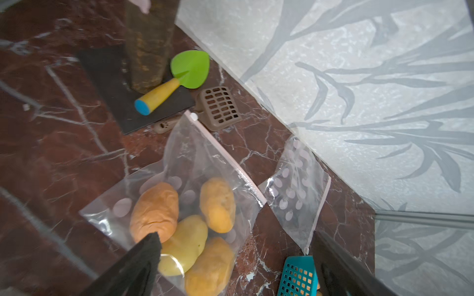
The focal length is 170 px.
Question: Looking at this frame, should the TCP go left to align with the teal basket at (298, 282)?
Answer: No.

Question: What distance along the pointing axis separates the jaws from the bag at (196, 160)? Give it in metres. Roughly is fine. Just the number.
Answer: 0.22

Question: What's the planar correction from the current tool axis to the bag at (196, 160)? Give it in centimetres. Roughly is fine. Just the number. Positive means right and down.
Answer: (-8, 8)

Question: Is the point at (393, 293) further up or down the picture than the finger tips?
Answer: Down.

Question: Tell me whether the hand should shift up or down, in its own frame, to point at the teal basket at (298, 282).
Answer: down

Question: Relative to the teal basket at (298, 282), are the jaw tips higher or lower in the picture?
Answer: Higher.

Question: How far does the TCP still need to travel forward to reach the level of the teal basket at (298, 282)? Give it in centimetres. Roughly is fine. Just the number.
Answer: 12

